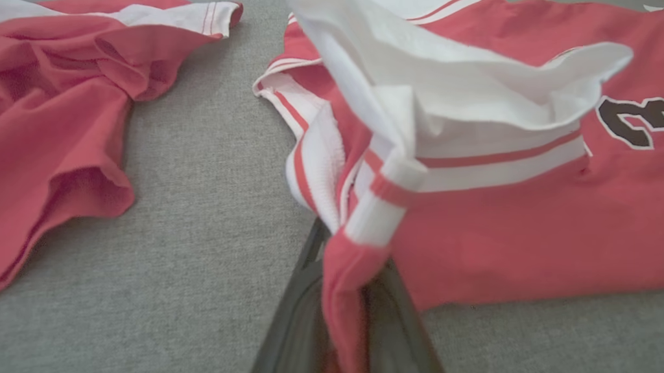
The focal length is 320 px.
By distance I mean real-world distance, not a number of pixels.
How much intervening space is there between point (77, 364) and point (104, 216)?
0.056 m

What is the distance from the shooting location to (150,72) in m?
0.177

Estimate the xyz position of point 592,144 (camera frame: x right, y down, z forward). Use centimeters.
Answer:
(14.2, -2.3, 16.3)

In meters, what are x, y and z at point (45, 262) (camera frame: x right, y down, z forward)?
(-0.116, 0.031, 0.126)

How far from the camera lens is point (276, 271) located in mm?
126

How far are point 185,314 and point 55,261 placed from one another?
6.0 cm

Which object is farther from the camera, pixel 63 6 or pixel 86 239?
pixel 63 6

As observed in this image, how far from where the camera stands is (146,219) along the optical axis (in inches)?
5.42

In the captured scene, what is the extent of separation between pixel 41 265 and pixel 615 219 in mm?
247

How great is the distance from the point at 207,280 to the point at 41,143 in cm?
10.4

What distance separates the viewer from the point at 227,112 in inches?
6.92

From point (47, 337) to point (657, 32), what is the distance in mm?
419

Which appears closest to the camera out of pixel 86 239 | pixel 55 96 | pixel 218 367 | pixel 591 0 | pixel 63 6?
pixel 218 367

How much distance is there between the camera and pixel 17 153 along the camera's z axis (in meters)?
0.140

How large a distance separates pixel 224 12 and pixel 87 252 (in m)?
0.166

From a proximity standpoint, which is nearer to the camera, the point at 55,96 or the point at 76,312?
the point at 76,312

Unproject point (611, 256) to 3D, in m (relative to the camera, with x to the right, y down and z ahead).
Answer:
(0.120, 0.030, 0.127)

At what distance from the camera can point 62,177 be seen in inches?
4.83

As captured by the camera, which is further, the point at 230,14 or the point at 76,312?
the point at 230,14

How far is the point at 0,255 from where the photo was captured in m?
0.121

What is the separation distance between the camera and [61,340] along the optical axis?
0.366 ft

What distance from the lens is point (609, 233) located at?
5.19 inches

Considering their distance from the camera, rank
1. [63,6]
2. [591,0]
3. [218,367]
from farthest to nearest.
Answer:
[591,0] → [63,6] → [218,367]
